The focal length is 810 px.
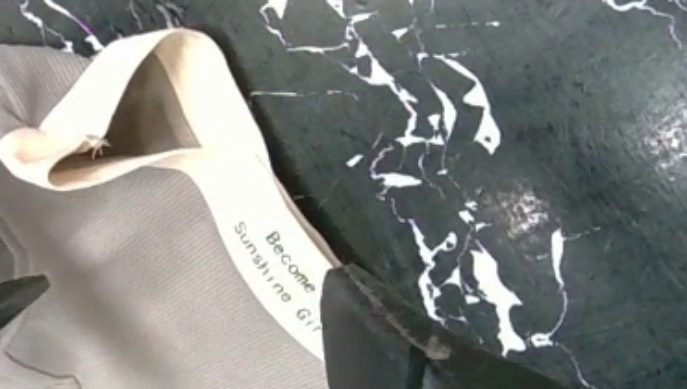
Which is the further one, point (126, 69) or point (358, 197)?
point (358, 197)

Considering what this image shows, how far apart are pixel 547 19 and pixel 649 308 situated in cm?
9.7

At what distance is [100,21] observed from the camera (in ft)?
0.965

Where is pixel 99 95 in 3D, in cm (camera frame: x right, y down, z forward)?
(-8.2, -3.4, 26.1)

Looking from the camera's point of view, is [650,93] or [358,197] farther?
[358,197]

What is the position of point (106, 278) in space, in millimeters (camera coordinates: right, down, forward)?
(-98, 35, 323)

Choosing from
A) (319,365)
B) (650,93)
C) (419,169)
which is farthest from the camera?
(319,365)

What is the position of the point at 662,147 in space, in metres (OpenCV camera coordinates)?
(0.093, -0.014, 0.263)

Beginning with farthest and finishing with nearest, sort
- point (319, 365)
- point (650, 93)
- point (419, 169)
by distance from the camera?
point (319, 365), point (419, 169), point (650, 93)

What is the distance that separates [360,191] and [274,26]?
0.065m

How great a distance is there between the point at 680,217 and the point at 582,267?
3.2 cm

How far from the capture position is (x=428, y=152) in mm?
279

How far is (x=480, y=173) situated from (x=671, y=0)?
7.3cm

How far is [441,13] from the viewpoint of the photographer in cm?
26.6

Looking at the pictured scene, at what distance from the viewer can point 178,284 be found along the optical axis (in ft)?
1.038

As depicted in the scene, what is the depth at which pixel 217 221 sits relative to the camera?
0.986 feet

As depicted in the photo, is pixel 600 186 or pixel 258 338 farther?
pixel 258 338

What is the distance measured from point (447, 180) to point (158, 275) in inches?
4.71

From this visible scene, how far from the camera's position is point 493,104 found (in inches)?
10.65

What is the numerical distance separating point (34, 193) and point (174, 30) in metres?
0.102

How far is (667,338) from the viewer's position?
0.279 metres

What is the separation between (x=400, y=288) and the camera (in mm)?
295

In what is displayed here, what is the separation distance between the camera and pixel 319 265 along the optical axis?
280 millimetres
